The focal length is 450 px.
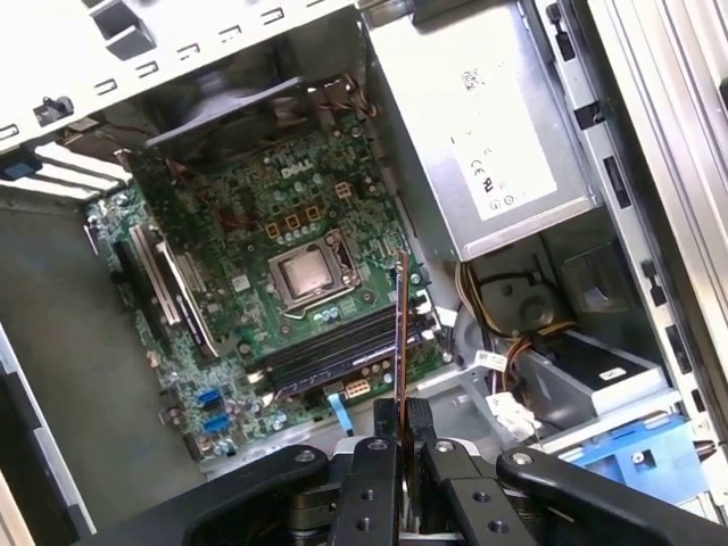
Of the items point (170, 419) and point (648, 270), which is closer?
point (648, 270)

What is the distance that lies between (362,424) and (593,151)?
29.1 centimetres

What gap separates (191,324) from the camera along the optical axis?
31.3 cm

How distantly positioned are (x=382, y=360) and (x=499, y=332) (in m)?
0.10

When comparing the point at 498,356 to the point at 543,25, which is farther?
the point at 498,356

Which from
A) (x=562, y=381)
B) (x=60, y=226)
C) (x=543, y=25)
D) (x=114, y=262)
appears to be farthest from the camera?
(x=114, y=262)

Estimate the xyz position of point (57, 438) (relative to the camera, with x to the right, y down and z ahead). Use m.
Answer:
(-0.183, 0.096, 0.265)

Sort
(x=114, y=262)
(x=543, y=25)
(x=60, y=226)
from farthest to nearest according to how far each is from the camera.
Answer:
(x=114, y=262), (x=60, y=226), (x=543, y=25)

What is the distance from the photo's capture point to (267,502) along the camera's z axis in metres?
0.10

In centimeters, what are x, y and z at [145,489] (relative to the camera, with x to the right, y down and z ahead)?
(-15.8, 15.3, 32.1)

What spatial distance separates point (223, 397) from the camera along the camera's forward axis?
38.8cm

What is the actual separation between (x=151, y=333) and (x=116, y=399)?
2.64 inches

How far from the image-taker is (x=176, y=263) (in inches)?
12.20

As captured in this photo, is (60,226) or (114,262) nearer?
(60,226)

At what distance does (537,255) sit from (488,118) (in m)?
0.19

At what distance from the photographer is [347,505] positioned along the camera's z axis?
0.288 feet

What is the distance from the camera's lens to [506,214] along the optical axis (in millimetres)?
235

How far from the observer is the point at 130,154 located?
312mm

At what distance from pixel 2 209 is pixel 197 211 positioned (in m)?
0.13

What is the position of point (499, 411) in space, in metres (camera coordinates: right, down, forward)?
(0.084, 0.083, 0.277)

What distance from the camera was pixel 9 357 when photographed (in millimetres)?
231

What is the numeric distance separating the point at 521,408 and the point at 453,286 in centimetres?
13.9

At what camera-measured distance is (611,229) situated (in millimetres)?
234
